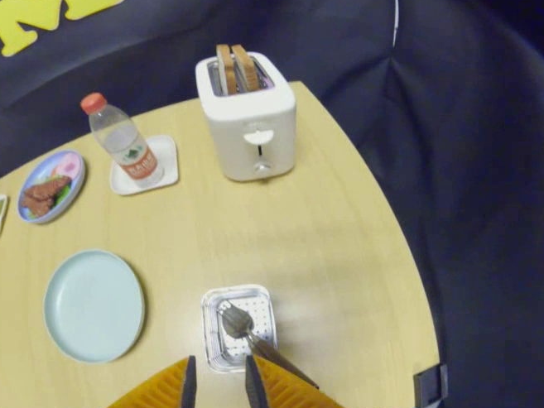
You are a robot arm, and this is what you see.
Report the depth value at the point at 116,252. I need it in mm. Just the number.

372

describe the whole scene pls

A gripper with orange-yellow parts is over a light wooden table, close to a silver basket holding a utensil with a dark handle. A white toaster with two bread slices is at the back, with a red-capped bottle on a white tray, a plate of brown food and an empty pale-blue plate to the left. Dark fabric surrounds the table, with some yellow shapes at the top left.

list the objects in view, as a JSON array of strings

["white toaster", "two slices of bread", "clear bottle with red cap", "small white tray", "plate with brown food", "pale-blue plate", "silver basket", "utensil with dark handle", "wooden table", "dark fabric backdrop", "yellow shapes", "gripper fingers"]

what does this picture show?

A wrist-camera view of a light wooden table with a toaster holding bread, a bottle on a white tray, plates and a silver basket with a utensil in it.

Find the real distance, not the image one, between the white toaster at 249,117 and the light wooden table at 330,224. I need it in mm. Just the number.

213

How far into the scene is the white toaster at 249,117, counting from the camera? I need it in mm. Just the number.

315

